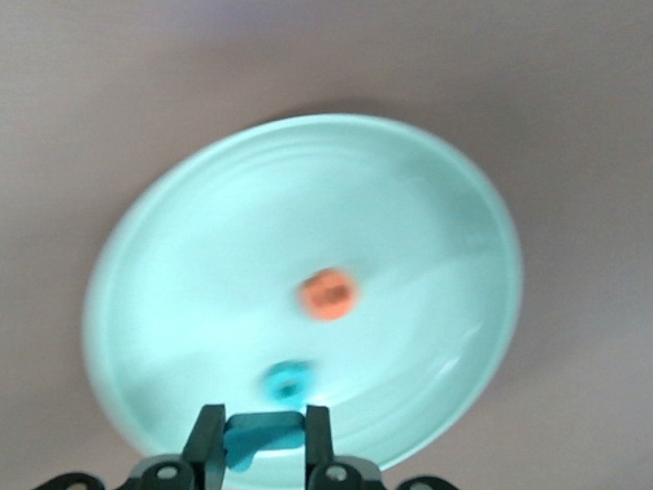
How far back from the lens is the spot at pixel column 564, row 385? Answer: 321 millimetres
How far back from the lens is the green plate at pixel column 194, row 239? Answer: 217 millimetres
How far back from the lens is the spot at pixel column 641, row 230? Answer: 285 millimetres
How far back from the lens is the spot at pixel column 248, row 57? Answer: 201 millimetres
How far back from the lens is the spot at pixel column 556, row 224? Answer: 269 millimetres
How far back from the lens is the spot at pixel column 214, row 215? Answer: 215 millimetres
